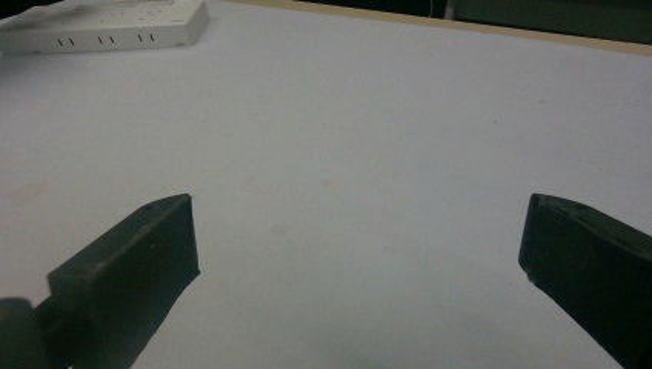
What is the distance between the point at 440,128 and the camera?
9.43 inches

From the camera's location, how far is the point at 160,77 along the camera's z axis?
1.065 feet

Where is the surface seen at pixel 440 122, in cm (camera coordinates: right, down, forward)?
(8.4, -4.5, 24.5)

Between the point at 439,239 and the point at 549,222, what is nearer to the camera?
the point at 549,222

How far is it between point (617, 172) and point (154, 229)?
24.6 centimetres

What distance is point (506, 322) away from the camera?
0.14 meters

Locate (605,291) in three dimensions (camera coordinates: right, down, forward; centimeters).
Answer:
(5.7, 2.2, 6.8)

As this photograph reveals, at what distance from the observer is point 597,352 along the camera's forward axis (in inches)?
5.03

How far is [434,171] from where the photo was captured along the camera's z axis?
0.21 metres

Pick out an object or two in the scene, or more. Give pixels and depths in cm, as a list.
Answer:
- strip (108,25): 35.6 cm

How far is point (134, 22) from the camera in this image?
36.2 cm

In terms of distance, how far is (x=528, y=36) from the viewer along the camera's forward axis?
35.9 cm

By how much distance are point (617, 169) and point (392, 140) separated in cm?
13.5

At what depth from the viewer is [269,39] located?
0.39m

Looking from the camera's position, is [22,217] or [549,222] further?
[22,217]

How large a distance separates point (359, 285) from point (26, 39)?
440mm

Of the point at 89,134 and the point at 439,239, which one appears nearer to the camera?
the point at 439,239

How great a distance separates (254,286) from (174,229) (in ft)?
0.29
